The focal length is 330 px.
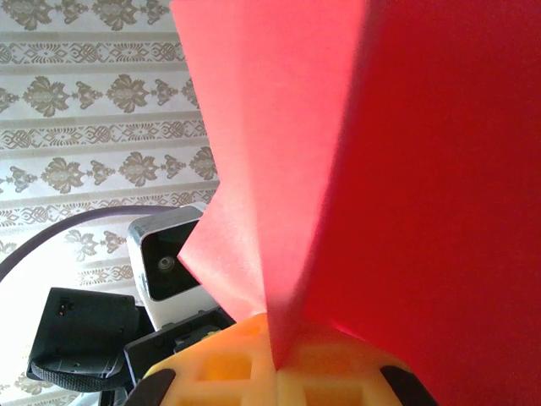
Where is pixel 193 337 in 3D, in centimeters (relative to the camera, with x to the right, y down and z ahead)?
(-4.3, 7.2, 17.7)

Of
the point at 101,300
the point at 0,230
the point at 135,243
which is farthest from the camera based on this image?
the point at 0,230

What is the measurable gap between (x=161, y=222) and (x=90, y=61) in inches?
21.63

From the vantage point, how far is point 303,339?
0.241 feet

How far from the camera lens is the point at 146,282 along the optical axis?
7.04 inches

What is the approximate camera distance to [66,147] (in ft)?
1.985

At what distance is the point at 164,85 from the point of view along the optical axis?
62.2 cm

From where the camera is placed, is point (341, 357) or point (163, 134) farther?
point (163, 134)

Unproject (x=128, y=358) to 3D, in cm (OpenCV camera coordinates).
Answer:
(-7.3, 7.9, 16.7)

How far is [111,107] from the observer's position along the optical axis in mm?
609

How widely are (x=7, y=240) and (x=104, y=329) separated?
0.542 m

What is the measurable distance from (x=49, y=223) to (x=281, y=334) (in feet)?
2.282

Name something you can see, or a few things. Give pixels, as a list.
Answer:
- sheet (379, 169)

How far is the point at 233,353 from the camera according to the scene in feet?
0.230

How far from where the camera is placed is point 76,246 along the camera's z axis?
0.630m

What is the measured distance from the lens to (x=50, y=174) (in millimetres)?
607

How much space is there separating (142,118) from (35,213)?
0.881ft

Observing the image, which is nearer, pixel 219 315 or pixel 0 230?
pixel 219 315
